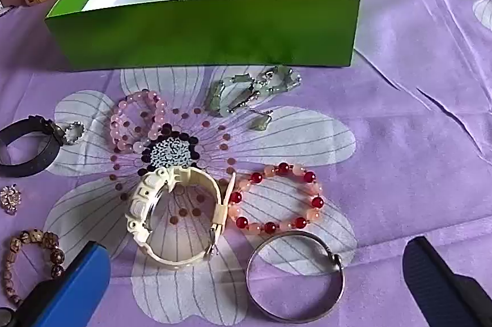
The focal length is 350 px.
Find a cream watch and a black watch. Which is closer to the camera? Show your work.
Cream watch: pixel (149, 192), depth ≈ 20.0 cm
Black watch: pixel (58, 135), depth ≈ 26.8 cm
Comparison: 20.0 < 26.8
Answer: cream watch
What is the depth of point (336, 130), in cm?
26.3
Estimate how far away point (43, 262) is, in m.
0.217
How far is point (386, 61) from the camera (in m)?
0.299
